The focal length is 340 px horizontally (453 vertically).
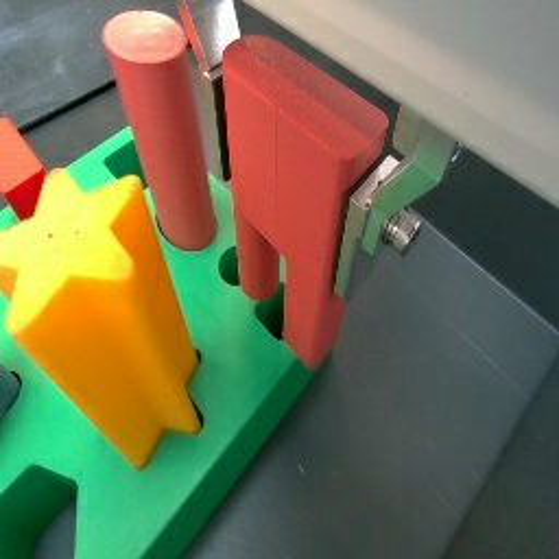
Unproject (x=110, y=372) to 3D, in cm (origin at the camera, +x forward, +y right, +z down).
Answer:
(12.9, -6.2, 2.7)

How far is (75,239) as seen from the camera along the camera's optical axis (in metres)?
0.108

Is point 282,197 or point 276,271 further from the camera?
point 276,271

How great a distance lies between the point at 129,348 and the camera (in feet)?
0.412

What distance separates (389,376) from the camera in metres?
0.245

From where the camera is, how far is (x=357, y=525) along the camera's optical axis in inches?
7.95

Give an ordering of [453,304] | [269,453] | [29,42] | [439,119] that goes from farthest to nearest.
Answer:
[29,42], [453,304], [269,453], [439,119]

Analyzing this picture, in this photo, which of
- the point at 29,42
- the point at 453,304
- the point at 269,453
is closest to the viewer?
the point at 269,453

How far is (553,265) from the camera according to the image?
0.810ft

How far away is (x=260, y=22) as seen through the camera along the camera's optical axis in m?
0.382

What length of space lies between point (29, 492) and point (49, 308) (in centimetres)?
13.3

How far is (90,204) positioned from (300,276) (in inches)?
3.21

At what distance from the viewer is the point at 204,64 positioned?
137mm

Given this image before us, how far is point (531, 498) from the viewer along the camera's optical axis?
0.183m

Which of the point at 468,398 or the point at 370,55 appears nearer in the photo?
the point at 370,55

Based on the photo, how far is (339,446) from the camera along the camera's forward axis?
22.3 cm

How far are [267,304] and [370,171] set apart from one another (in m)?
0.130

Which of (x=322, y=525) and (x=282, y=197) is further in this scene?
(x=322, y=525)

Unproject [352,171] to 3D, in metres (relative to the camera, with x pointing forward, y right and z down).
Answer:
(0.105, 0.025, -0.025)

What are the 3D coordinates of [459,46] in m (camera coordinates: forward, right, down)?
(0.061, 0.034, -0.032)

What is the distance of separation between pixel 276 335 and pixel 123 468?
0.402 ft

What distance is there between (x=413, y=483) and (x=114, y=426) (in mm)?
177

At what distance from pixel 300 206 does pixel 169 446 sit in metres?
0.119
